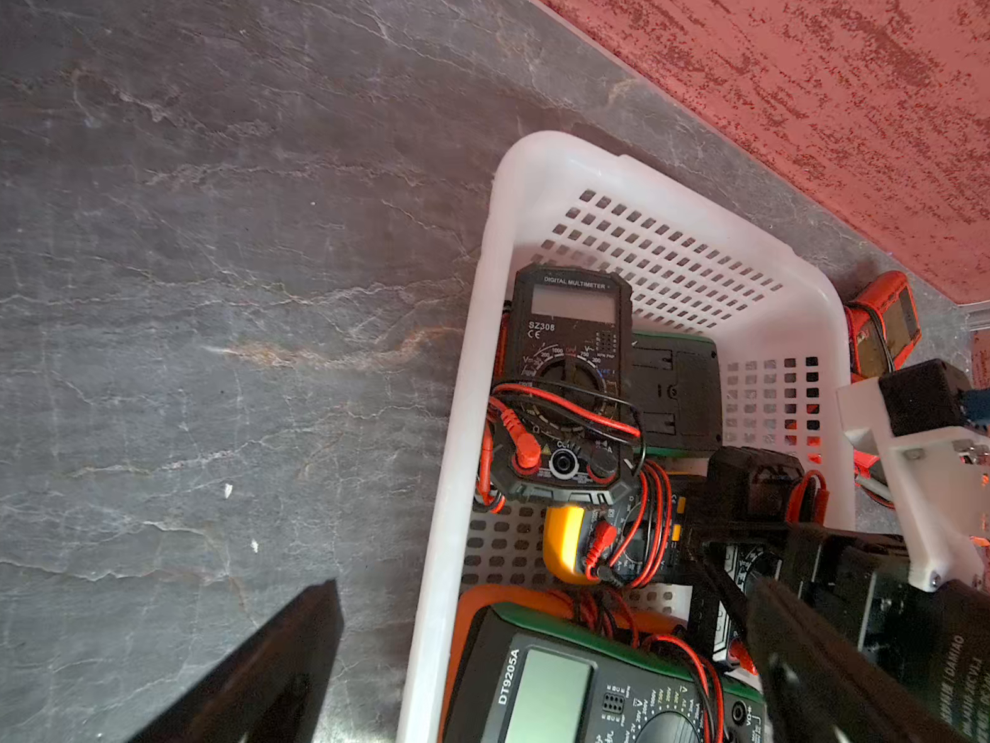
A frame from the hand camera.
**Is the gripper's aim off the dark multimeter located at (547,684) by no more than 2 inches?
[1] No
[2] Yes**
1

**Please say whether the white perforated basket located at (585,209) lies to the right of the robot's hand.
[1] Yes
[2] No**
1

**From the tips of the fingers, how far forward along the approach axis is the white perforated basket located at (585,209)?
[1] 2.2 inches
[2] 3.9 inches
[3] 12.5 inches
[4] 7.0 inches**
4

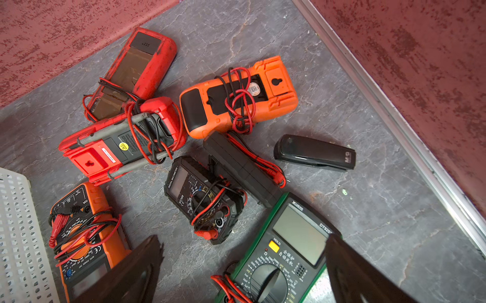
**Is the gripper's aim off the face-down orange meter located at (211,108) by no more than 0.9 inches?
[1] No
[2] Yes**
1

**Please say whether the dark green-edged multimeter located at (281,267) lies to the right of the robot's hand.
[1] Yes
[2] No**
1

**From the tips of the fingers, how far forward along the approach axis is the face-down orange meter located at (211,108)?
[1] 6.9 inches
[2] 14.8 inches**
1

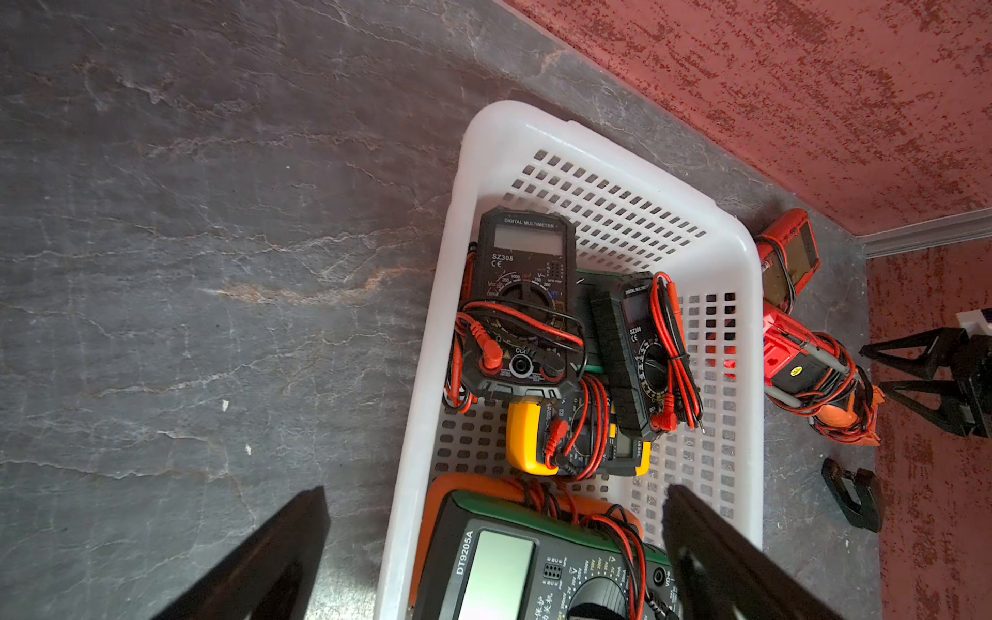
**Is the gripper's aim off the white perforated basket located at (535,162) by no more than 2 inches?
[1] No
[2] Yes**
1

**Please say whether the dark multimeter located at (511,564) lies to the right of the robot's hand.
[1] Yes
[2] No**
1

**From the tips of the fingers, how far forward along the approach axis is the white perforated basket located at (535,162)?
[1] 10.0 inches
[2] 20.8 inches
[3] 6.9 inches
[4] 14.4 inches**
3

